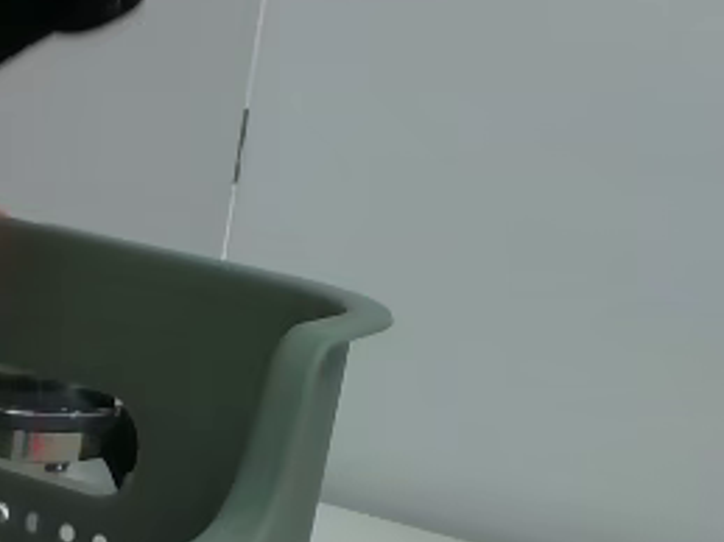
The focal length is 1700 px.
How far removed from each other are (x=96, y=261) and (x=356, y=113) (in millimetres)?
512

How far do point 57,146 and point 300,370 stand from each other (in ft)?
1.910

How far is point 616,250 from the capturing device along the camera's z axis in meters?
0.873

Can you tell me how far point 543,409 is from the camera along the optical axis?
0.895m

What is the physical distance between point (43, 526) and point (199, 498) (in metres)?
0.046

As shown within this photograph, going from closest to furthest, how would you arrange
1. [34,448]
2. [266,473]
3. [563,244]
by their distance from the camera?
[266,473], [34,448], [563,244]

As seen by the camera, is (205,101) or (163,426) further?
(205,101)

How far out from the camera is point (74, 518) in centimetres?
41.7

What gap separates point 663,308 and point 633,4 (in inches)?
5.92

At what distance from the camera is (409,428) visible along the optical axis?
0.922 m

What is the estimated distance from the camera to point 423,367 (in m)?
0.915

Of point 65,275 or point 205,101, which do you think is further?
point 205,101

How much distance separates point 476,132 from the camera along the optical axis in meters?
0.892

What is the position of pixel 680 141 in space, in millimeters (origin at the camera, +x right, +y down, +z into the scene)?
(155, -63, 857)

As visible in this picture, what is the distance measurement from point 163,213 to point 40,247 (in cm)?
50.0

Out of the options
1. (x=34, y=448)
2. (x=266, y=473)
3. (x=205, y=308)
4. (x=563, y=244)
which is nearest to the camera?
(x=266, y=473)

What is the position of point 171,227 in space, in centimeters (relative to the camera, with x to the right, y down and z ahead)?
(-10.3, -2.4, 92.2)

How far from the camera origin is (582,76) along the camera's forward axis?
87.0 centimetres

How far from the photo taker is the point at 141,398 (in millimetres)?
407

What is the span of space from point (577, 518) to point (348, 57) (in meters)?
0.271

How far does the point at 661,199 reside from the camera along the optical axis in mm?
863

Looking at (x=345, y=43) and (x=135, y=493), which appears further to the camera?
(x=345, y=43)

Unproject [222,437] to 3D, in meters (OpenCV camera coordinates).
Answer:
(-0.033, 0.039, 0.398)
